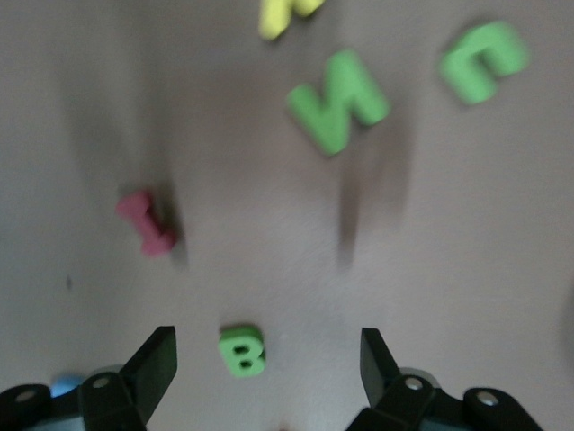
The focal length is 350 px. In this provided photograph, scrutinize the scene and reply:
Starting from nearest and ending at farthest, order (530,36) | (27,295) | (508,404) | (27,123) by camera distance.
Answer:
(508,404) < (530,36) < (27,123) < (27,295)

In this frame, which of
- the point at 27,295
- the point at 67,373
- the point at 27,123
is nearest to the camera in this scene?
the point at 27,123

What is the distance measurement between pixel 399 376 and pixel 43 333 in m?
0.211

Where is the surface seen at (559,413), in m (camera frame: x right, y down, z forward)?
(0.182, 0.132, 0.230)

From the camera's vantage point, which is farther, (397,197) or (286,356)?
(286,356)

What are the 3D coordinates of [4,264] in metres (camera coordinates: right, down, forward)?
(-0.154, 0.027, 0.190)

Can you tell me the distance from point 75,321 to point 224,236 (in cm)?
11.2

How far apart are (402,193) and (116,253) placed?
150 mm

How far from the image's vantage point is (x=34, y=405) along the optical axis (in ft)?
0.315

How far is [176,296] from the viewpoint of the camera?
19.6 centimetres

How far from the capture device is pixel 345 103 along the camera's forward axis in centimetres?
14.1

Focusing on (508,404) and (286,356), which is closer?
(508,404)

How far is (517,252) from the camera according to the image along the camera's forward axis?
0.581 feet

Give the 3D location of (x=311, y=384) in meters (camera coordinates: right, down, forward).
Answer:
(0.016, 0.110, 0.225)

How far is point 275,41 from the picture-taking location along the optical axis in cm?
13.9

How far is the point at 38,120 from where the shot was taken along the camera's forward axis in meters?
0.155

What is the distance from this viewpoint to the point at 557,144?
0.153m

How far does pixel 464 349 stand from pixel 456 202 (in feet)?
0.329

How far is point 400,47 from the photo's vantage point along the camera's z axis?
0.454 feet

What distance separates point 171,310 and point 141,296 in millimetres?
18

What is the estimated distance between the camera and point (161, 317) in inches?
7.99

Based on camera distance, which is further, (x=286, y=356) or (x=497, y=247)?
(x=286, y=356)

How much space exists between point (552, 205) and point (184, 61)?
18.1cm
